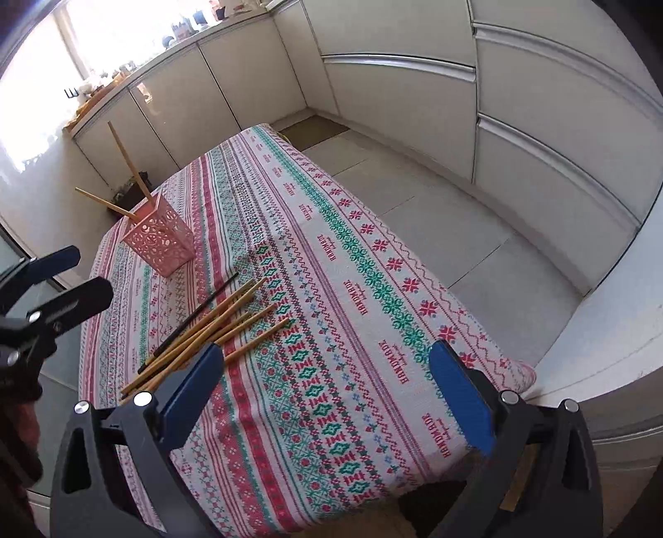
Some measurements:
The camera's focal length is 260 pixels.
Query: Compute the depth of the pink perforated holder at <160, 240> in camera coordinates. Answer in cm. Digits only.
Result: 30.2
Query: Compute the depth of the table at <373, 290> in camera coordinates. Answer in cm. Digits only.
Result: 23.6
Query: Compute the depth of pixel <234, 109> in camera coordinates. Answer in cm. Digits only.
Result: 108.0
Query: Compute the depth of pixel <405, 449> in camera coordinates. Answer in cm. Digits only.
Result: 14.9
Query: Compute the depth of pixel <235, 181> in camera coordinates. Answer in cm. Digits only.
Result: 44.1
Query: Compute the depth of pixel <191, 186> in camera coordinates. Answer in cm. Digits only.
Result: 49.9
